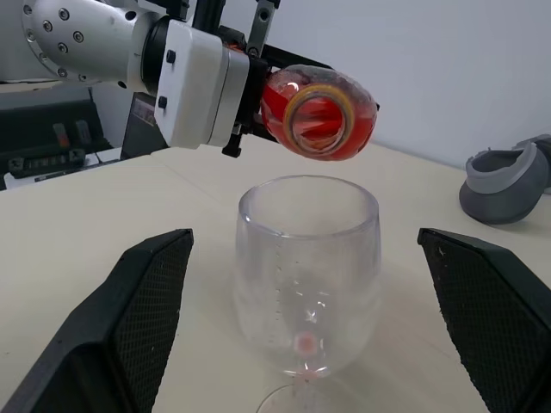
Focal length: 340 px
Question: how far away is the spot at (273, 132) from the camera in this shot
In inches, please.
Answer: Looks like 7.3 in.

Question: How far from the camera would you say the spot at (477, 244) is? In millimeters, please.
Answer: Estimated at 81 mm.

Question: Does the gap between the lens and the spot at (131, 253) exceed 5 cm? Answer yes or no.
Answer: Yes

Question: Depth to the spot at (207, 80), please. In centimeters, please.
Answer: 15.4 cm.

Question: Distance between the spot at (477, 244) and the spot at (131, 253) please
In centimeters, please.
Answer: Close to 8.1 cm.

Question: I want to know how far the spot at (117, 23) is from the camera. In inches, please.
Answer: Close to 7.8 in.

